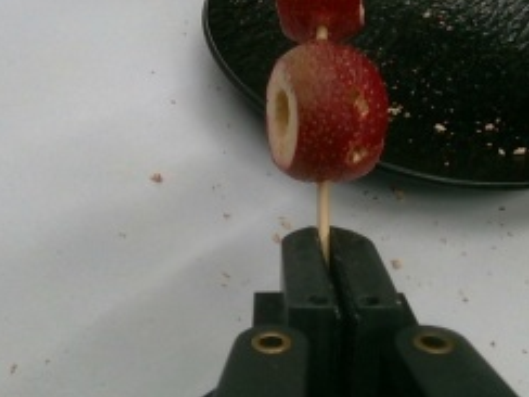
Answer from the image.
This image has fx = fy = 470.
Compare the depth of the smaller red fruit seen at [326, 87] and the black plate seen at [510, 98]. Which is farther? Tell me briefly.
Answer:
The black plate, by depth.
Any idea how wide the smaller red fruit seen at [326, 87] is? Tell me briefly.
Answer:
I'd estimate 2.3 centimetres.
